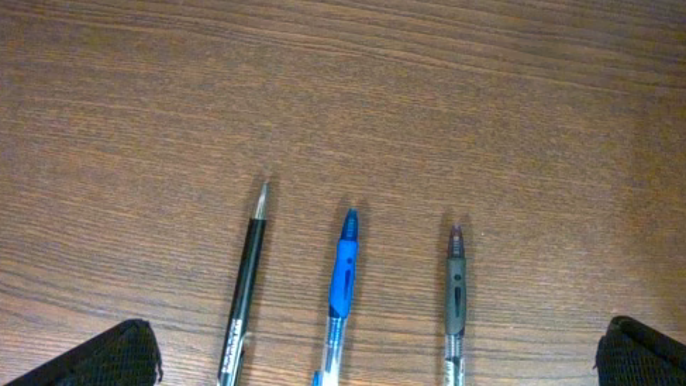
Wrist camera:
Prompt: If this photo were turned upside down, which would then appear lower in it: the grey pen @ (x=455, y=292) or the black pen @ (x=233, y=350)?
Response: the grey pen

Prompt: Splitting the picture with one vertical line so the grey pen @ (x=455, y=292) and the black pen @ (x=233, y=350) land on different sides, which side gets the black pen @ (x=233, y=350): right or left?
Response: left

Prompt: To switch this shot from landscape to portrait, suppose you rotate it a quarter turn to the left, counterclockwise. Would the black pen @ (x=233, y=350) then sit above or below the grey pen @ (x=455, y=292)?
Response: below

